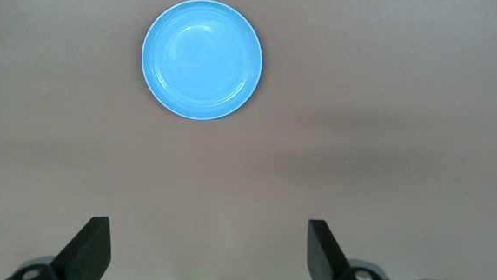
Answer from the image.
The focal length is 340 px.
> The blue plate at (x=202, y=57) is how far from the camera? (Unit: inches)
From the viewpoint of this photo, the blue plate at (x=202, y=57) is 22.6 in away.
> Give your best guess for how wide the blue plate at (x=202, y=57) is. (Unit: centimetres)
To fit around the blue plate at (x=202, y=57), the fingers should spread 20.0 cm.
